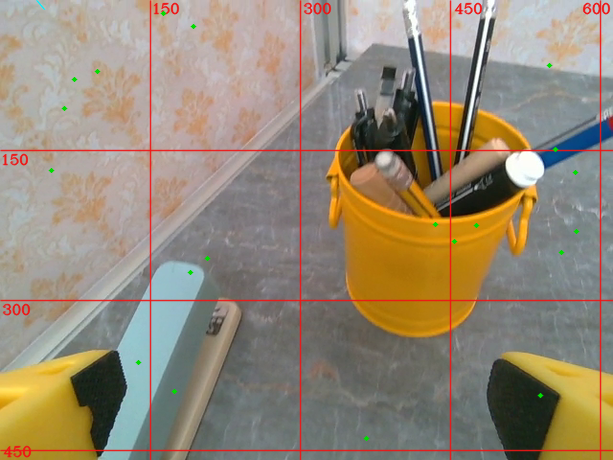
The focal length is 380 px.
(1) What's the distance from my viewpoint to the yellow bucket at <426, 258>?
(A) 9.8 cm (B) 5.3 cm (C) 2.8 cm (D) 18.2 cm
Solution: D
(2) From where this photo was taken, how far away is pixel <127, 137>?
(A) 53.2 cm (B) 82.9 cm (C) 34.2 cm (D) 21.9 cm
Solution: C
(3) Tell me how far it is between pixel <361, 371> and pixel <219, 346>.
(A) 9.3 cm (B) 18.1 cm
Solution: A
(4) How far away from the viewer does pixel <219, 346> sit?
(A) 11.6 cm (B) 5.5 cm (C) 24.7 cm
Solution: C
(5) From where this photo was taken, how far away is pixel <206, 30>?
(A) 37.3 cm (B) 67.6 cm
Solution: A
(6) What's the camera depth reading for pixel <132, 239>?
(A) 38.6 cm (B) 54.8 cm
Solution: A
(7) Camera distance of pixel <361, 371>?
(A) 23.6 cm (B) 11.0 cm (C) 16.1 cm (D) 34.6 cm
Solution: A
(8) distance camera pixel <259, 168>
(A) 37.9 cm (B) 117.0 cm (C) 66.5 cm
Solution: A
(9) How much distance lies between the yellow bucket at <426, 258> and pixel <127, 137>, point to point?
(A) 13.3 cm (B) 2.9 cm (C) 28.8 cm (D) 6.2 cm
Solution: C
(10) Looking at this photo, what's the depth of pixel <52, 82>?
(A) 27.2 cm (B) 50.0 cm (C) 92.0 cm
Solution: A
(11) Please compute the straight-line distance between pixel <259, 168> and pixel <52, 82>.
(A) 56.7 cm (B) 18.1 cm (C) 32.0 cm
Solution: B
